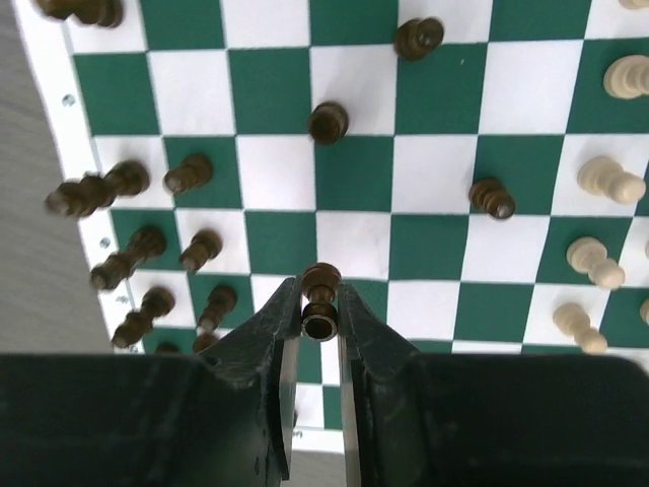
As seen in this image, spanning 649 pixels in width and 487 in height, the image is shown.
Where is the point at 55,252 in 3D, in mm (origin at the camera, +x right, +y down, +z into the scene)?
(-155, 5, 225)

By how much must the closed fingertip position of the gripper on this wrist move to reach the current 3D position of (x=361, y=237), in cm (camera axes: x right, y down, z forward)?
(2.1, -2.0, 5.0)

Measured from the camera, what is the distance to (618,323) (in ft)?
0.67

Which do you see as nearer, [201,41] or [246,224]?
[201,41]

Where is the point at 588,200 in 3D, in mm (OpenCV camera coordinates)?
(120, -19, 180)

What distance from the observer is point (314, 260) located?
8.17 inches

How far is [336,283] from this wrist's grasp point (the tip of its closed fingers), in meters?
0.008

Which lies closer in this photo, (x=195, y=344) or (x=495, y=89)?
(x=495, y=89)

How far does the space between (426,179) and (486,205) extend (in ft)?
0.10

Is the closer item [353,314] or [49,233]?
[353,314]

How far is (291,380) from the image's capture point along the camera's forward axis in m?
0.11

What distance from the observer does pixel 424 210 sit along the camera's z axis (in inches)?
7.49

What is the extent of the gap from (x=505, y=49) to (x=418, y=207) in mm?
75

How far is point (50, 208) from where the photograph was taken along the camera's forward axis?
0.15 m

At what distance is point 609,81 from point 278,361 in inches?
6.72

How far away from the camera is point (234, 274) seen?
8.50 inches

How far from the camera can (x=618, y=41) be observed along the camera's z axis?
156mm

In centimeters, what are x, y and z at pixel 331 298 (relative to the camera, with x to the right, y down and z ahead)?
(0.2, 2.1, 15.0)

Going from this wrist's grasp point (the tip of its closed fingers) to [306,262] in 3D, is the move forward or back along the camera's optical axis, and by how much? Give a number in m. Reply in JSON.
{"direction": "forward", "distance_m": 0.059}

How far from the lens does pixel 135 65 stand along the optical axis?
0.587ft

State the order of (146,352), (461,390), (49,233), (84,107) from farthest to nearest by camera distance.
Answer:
(146,352) → (49,233) → (84,107) → (461,390)

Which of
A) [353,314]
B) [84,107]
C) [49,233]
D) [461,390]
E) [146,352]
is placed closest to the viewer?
[461,390]

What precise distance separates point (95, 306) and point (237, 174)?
12.7 centimetres

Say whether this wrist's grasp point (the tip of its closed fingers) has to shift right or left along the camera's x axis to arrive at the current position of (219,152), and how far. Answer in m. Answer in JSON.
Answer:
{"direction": "left", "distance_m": 0.048}

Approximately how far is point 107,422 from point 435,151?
0.17 m

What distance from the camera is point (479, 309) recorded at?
0.685ft

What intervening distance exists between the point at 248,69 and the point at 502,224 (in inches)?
5.40
